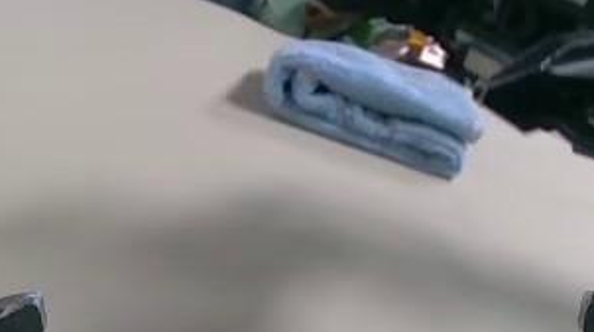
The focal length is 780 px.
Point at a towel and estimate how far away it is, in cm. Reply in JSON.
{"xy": [406, 112], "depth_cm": 53.0}
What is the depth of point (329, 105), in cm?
53.4
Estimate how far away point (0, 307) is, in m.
0.093
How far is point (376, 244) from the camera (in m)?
0.393
